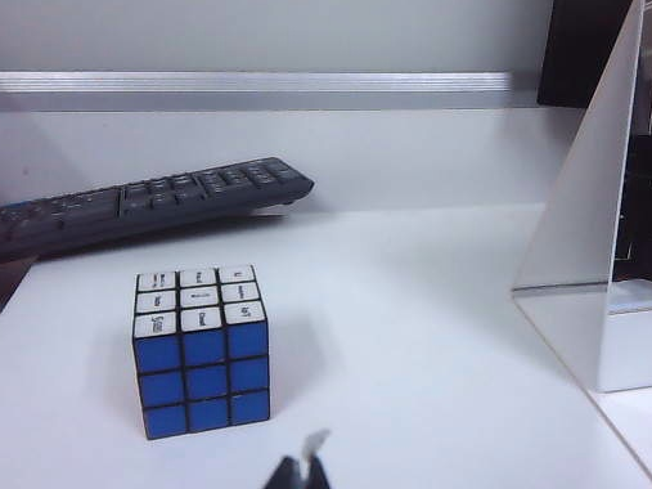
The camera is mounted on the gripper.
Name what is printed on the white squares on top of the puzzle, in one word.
Text
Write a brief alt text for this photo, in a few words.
Puzzle cube and black keyboard on white surface
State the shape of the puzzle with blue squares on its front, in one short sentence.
The puzzle is shaped like a cube.
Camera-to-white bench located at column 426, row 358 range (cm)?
around 33.0 centimetres
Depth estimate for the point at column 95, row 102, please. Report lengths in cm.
around 57.0 centimetres
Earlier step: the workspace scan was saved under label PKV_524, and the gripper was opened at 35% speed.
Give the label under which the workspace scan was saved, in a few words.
Label PKV_524
